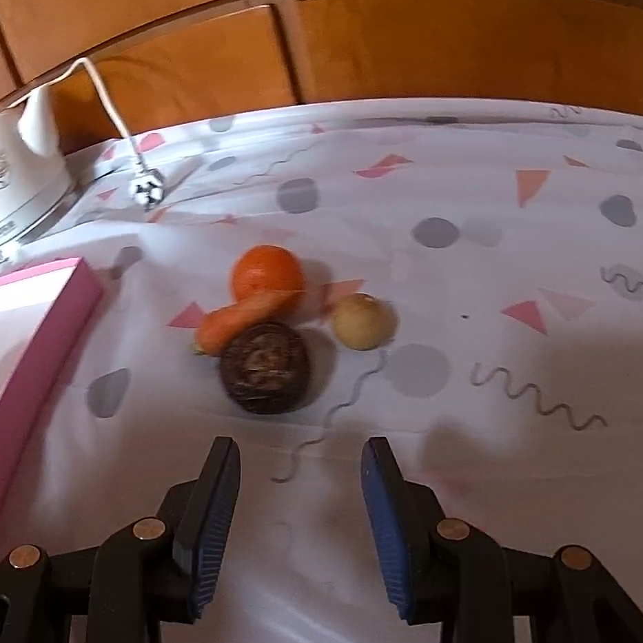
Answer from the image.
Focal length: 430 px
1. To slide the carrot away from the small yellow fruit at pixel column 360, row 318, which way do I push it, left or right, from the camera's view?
Left.
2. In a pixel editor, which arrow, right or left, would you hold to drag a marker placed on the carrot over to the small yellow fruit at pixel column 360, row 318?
Right.
